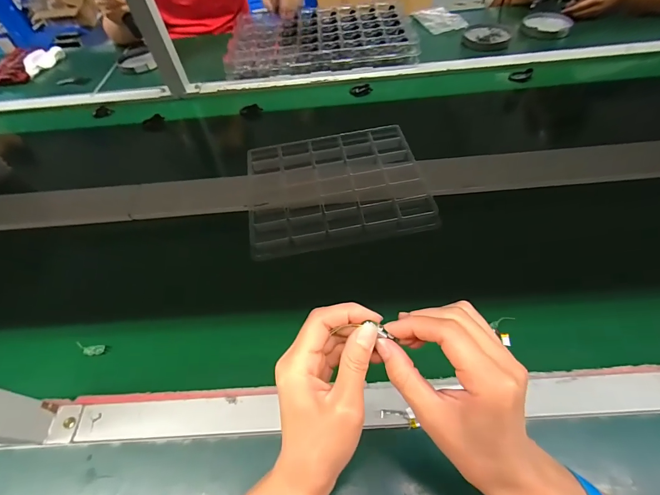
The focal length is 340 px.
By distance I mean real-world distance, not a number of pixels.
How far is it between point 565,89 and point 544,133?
0.448ft

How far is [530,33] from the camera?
2.834 ft

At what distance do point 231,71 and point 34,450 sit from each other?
0.781 metres

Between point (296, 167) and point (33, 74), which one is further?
point (33, 74)

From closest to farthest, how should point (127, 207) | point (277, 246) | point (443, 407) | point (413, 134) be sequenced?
point (443, 407)
point (277, 246)
point (127, 207)
point (413, 134)

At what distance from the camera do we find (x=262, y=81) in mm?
809

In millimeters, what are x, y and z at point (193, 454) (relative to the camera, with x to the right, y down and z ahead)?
(-149, 226, 368)

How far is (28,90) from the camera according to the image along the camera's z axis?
909 mm

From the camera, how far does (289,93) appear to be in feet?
2.651

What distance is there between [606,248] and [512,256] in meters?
0.259

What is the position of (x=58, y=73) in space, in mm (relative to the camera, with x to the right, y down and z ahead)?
(-745, -477, 926)

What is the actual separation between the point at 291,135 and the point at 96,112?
0.493 meters

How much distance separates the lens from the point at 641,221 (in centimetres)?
65.8

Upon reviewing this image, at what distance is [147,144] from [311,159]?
0.488m

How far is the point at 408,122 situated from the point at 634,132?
62.3 centimetres

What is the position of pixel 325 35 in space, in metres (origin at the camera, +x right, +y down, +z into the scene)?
(-0.012, -0.538, 0.857)

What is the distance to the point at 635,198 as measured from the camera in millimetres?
662

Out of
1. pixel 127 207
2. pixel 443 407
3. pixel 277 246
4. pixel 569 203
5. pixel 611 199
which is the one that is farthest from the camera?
pixel 569 203

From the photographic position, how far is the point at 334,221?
531 mm

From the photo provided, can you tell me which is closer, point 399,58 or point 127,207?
point 127,207

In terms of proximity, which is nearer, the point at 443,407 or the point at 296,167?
the point at 443,407

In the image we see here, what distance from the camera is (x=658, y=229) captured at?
0.629 meters

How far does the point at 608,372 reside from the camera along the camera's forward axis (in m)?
0.376
